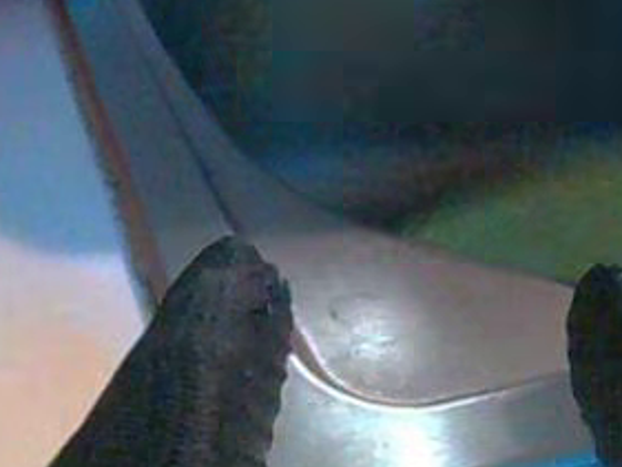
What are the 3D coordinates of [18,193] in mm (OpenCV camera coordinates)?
(-71, -9, 217)

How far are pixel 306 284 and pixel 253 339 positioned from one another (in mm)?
101

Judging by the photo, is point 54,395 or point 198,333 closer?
point 198,333

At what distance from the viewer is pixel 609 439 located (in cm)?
9.1

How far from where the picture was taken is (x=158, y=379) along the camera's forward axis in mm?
75

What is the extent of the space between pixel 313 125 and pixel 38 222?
1.070 feet

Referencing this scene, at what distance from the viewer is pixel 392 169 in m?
0.533

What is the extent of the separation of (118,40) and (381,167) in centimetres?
25.6

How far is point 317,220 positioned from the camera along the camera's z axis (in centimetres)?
21.5

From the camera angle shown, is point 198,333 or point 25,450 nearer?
point 198,333

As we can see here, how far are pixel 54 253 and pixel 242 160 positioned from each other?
2.47 inches

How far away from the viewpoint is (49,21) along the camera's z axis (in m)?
0.315

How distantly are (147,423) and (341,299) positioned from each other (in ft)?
0.392

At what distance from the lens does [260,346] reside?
94mm

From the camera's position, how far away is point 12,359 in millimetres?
162

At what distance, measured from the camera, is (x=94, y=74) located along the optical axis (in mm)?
275

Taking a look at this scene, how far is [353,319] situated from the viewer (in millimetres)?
183

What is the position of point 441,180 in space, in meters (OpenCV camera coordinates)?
(0.077, -0.030, 0.532)

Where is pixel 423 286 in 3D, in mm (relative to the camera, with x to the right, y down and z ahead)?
(25, 12, 195)

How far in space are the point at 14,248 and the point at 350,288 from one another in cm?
7.4
